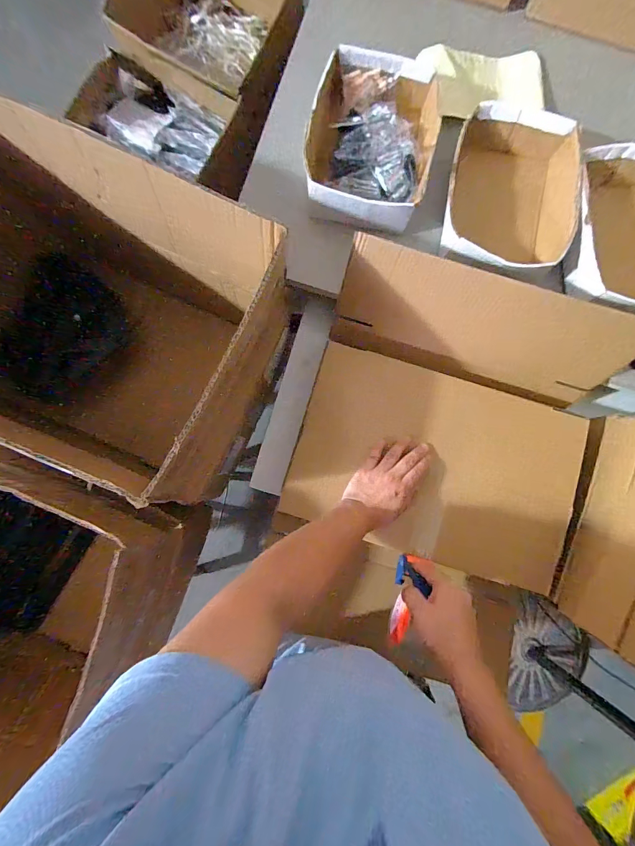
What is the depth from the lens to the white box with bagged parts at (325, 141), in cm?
56.1
